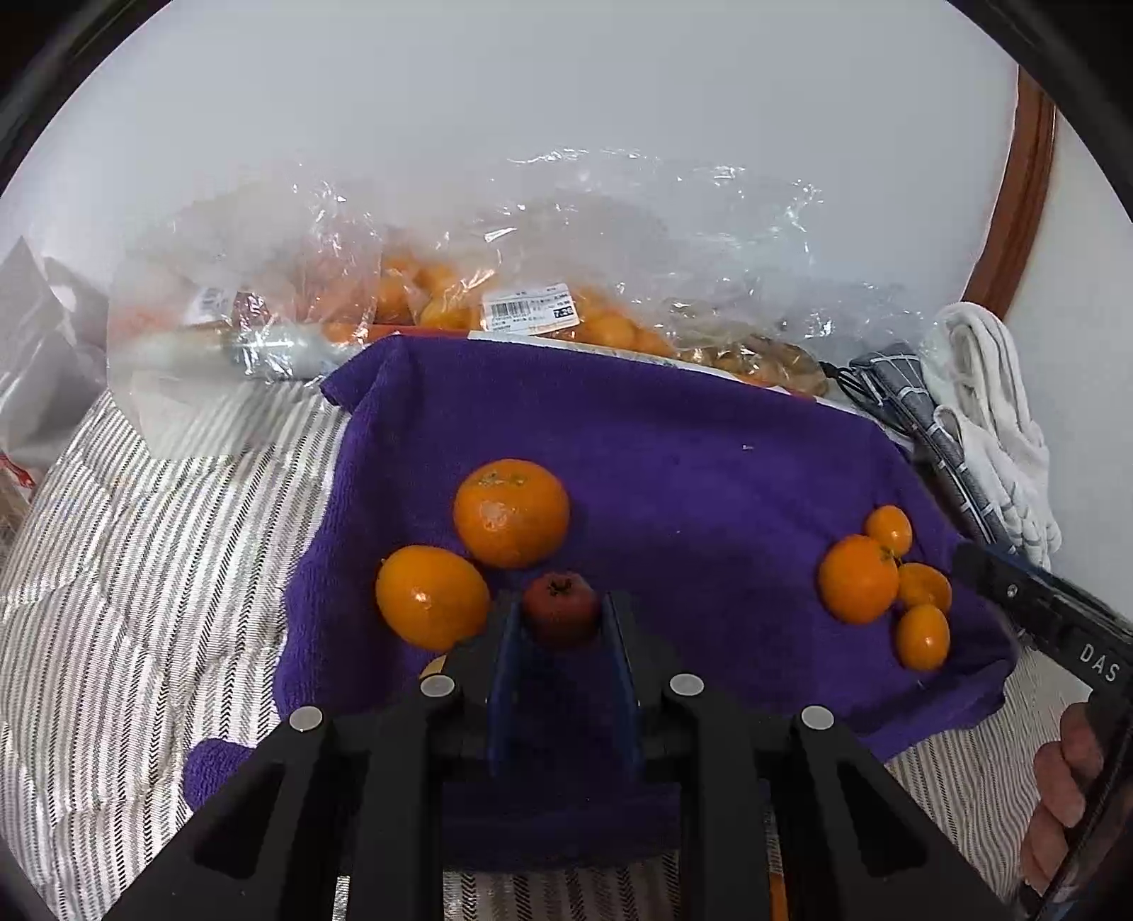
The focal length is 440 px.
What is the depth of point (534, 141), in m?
0.247
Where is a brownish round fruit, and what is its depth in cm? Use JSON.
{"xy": [560, 602], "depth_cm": 11.2}
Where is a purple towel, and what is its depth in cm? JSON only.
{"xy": [714, 494], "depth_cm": 21.3}
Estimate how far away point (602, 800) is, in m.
0.105
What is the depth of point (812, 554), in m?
0.198
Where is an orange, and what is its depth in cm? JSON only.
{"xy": [430, 596], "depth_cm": 11.7}
